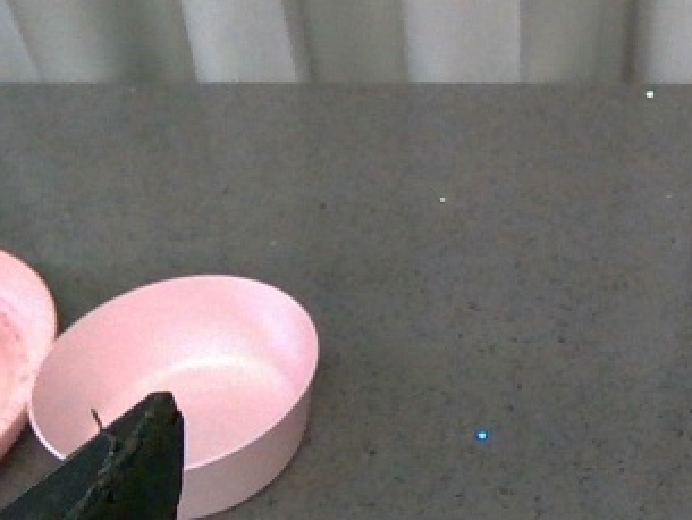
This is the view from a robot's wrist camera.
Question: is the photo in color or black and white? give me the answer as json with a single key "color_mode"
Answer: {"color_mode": "color"}

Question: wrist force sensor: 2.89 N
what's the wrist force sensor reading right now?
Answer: the wrist force sensor reads 2.89 N.

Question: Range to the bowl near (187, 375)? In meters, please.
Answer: 0.452 metres

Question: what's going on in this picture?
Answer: a dark gripper tip reaches in from the bottom left by a pink bowl on a speckled grey surface, with another pink dish at the left edge and pale curtain-like folds behind.

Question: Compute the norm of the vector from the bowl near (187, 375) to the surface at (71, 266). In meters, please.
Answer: 0.132 metres

